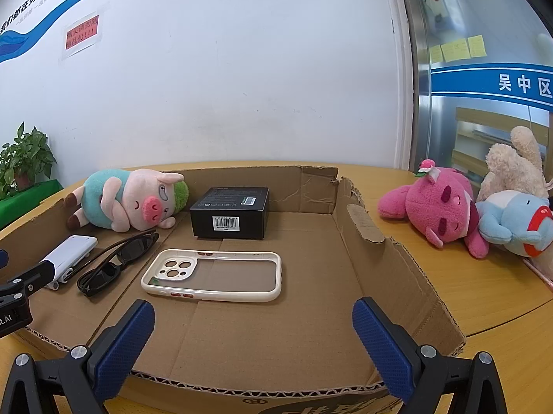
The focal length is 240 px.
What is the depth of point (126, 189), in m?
0.320
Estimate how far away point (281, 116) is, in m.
0.797
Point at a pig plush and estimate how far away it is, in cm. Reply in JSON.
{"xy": [118, 200], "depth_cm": 32.2}
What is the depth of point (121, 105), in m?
0.800
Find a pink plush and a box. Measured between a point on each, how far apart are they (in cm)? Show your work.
Pink plush: at (439, 203), depth ≈ 27.7 cm
Box: at (227, 212), depth ≈ 31.0 cm
Gap in the image plane ≈ 31.3 cm
Depth gap = 31.0 − 27.7 = 3.3 cm
Distance = √(gap in the image plane² + depth gap²) = √(31.3² + 3.3²) = 31.5 cm
